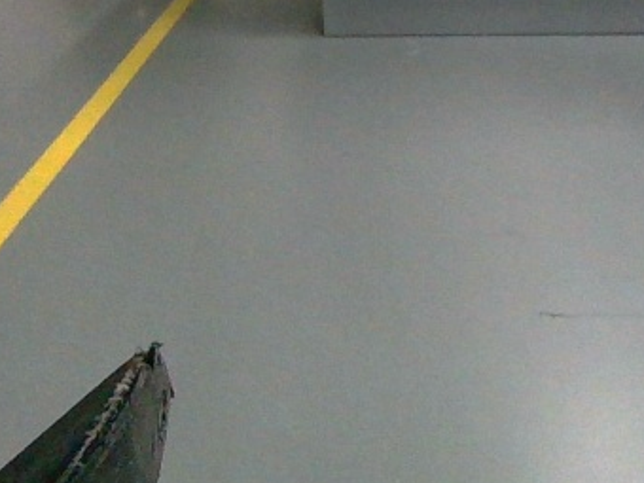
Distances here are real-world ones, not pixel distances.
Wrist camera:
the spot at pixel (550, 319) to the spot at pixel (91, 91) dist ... 3.6 ft
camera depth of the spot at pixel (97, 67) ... 5.7 ft
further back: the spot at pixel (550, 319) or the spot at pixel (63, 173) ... the spot at pixel (63, 173)
